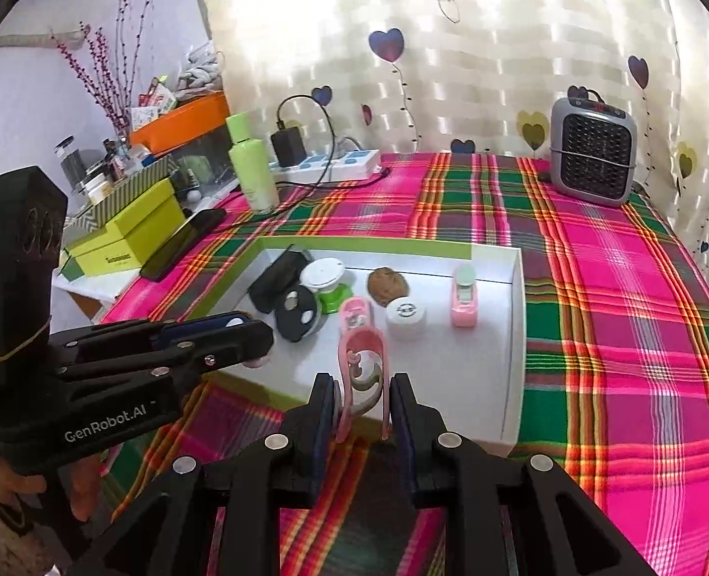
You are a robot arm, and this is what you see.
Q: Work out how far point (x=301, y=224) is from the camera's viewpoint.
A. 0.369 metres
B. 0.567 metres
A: A.
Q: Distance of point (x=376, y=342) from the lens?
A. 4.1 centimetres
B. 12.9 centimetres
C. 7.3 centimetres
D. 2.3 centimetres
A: B.
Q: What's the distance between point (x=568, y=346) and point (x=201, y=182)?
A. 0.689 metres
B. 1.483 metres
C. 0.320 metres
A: A.
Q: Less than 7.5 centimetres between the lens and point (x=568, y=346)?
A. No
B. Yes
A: A.
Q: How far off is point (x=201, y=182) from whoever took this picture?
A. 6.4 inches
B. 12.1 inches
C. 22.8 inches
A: C.
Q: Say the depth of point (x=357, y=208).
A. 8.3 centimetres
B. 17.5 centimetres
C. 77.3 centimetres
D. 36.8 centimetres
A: D.
